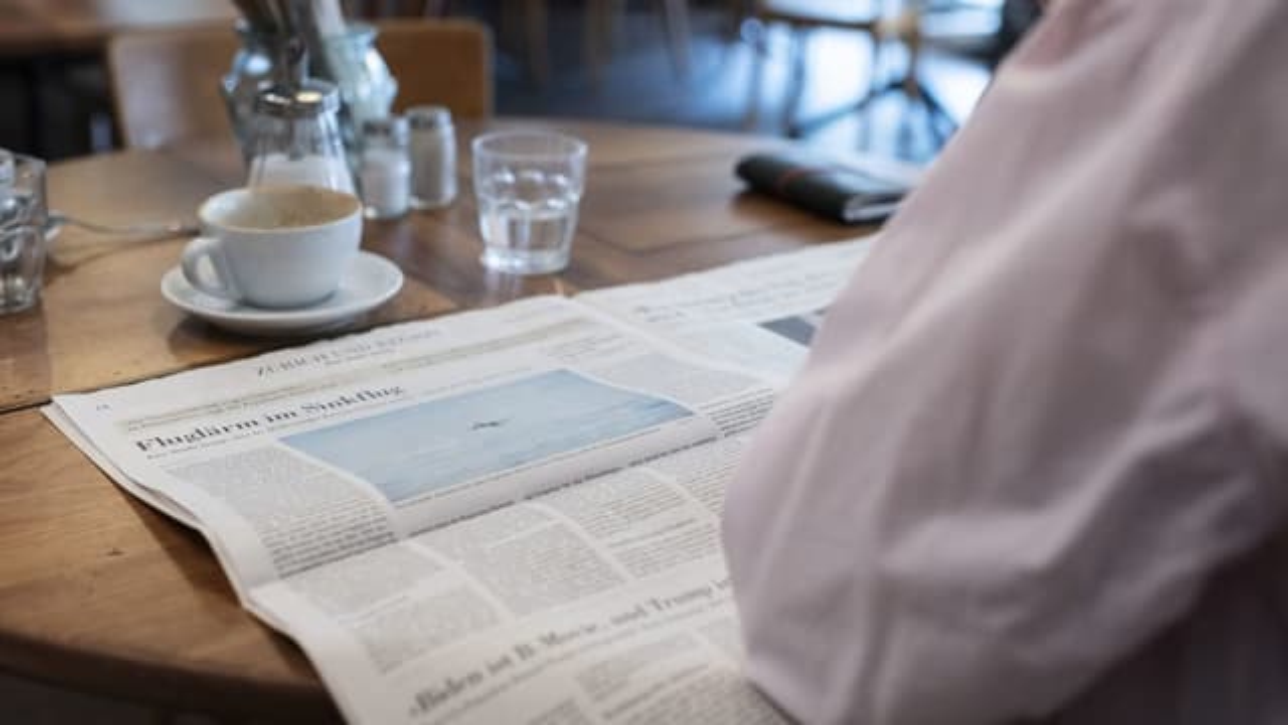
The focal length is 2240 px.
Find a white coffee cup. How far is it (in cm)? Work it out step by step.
Position in the image: (274, 244)
Endpoints: (184, 260), (361, 230)
Size in pixels = √((361 - 184)² + (260 - 230)²) = 180 px
True size ≈ 10.6 cm
Depth = focal length · true size / size in pixels = 2240 · 10.6 / 180 = 131.9 cm
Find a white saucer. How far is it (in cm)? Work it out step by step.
Position in the image: (298, 321)
Endpoints: (174, 305), (401, 286)
Size in pixels = √((401 - 174)² + (305 - 286)²) = 228 px
True size ≈ 13.6 cm
Depth = focal length · true size / size in pixels = 2240 · 13.6 / 228 = 133.6 cm
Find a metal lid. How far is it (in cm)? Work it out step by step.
Position in the image: (298, 99)
Endpoints: (256, 103), (339, 97)
Size in pixels = √((339 - 256)² + (103 - 97)²) = 83 px
True size ≈ 5.4 cm
Depth = focal length · true size / size in pixels = 2240 · 5.4 / 83 = 145.7 cm
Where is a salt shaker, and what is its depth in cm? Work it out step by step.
Position in the image: (431, 158)
Endpoints: (429, 105), (433, 208)
Size in pixels = √((433 - 429)² + (208 - 105)²) = 103 px
True size ≈ 7.3 cm
Depth = focal length · true size / size in pixels = 2240 · 7.3 / 103 = 158.8 cm
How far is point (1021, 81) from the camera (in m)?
0.964
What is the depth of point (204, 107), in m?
1.921
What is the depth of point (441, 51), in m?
2.026
